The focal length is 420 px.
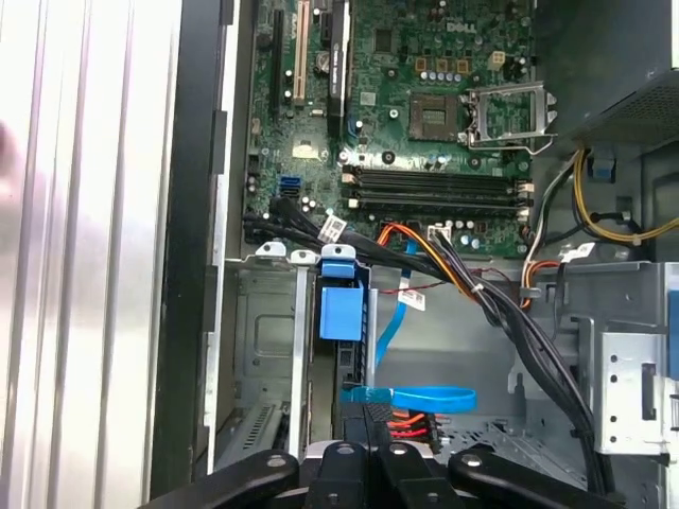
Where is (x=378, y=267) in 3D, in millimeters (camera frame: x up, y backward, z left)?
(-5, -314, -30)

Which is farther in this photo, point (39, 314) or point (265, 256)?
point (39, 314)

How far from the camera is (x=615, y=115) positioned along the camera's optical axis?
28.5cm

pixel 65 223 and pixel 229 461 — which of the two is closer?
pixel 229 461

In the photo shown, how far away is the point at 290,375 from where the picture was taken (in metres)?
0.361

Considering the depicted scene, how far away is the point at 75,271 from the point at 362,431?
325 millimetres

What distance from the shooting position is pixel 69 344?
0.360m

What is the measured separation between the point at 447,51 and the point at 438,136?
77 mm

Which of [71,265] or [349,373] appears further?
[71,265]

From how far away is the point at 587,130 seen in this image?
1.035 ft

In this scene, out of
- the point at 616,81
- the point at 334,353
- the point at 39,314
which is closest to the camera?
the point at 334,353

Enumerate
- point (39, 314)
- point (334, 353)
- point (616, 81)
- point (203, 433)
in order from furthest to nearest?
1. point (39, 314)
2. point (616, 81)
3. point (334, 353)
4. point (203, 433)

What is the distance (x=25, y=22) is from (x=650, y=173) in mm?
577

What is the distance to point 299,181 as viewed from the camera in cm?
35.2

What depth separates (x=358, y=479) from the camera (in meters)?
0.106

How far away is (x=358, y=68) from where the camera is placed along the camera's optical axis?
0.366 m

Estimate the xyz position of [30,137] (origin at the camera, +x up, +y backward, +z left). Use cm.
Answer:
(11.1, -37.2, 27.6)

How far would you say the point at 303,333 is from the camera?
0.214m

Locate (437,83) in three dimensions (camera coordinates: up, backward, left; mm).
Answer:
(155, -364, -87)

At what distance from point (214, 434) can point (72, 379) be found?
0.234 m

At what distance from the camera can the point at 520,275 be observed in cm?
36.6

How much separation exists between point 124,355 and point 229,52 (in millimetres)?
274

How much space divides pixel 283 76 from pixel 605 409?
0.329m
